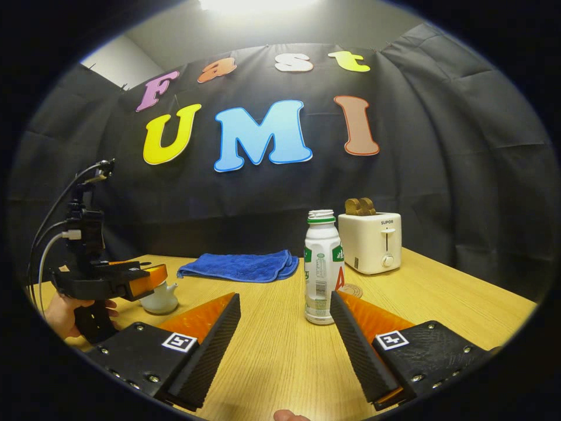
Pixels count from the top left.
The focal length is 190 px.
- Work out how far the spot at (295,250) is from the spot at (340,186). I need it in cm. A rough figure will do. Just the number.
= 31
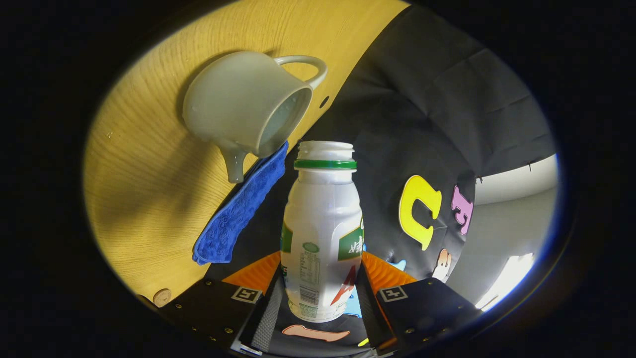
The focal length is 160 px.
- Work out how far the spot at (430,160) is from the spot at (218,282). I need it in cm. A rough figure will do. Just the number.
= 78
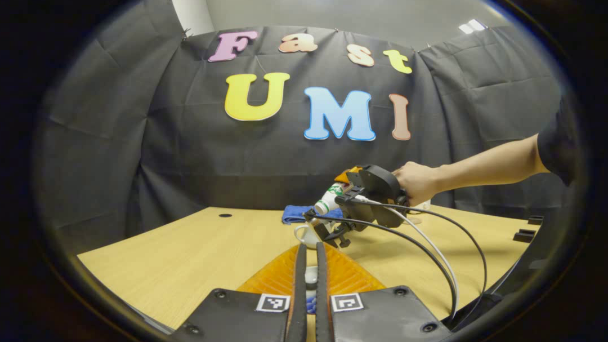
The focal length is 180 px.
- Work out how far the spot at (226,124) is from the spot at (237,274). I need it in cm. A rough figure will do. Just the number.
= 76
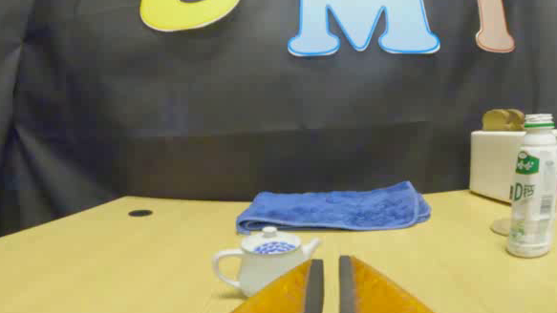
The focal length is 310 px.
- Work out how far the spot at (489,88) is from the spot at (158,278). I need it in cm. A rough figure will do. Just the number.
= 82
